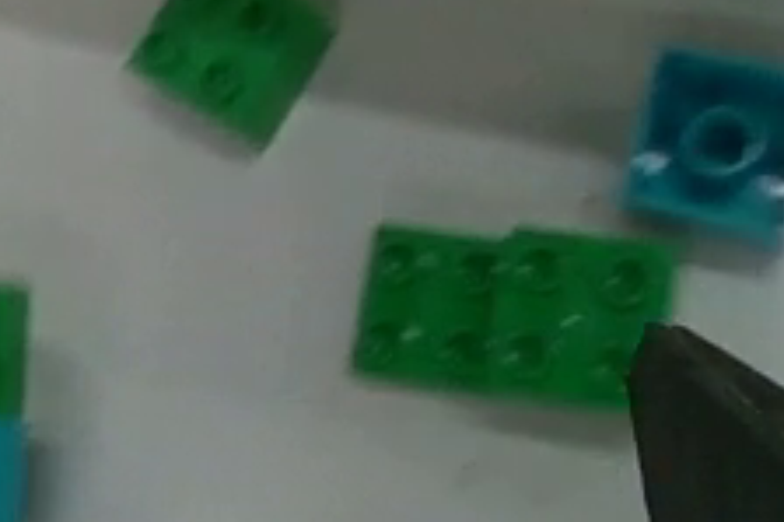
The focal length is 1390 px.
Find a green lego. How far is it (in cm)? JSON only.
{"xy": [232, 43], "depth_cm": 29.6}
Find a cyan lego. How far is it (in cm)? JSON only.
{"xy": [722, 138], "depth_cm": 26.0}
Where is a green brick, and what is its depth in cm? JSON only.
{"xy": [428, 282], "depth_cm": 28.0}
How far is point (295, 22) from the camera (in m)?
0.293
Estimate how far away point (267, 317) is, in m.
0.299
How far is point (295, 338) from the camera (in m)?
0.296
